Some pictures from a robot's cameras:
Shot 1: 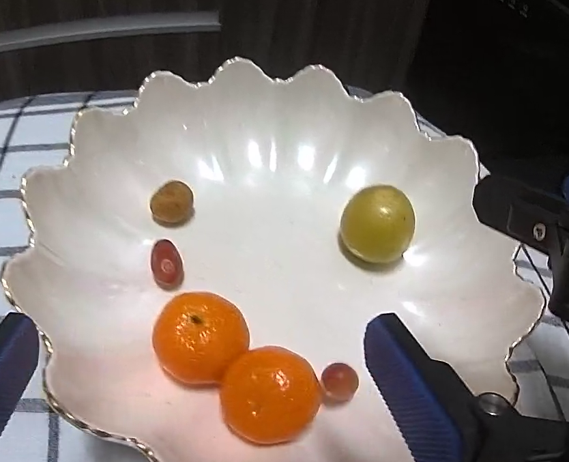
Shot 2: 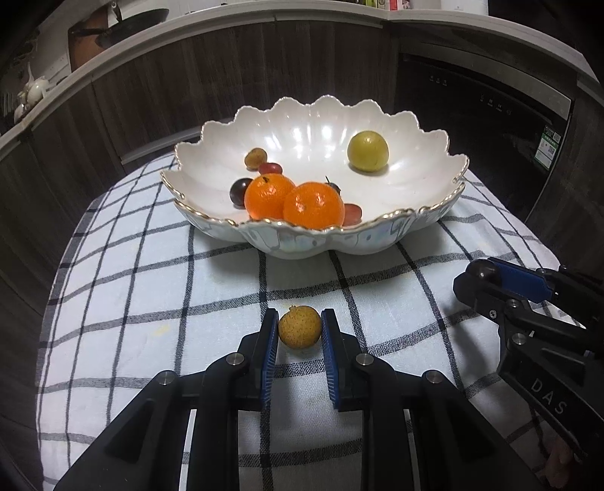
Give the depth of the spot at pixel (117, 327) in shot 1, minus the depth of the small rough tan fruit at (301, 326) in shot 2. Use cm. 9.4 cm
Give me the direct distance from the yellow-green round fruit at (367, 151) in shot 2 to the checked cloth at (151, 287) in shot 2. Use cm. ~24.8 cm
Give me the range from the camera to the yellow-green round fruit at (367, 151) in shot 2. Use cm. ~22.1 cm
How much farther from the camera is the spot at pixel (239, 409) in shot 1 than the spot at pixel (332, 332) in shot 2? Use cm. 6.8 cm
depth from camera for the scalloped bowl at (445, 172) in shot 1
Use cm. ~27.3 cm
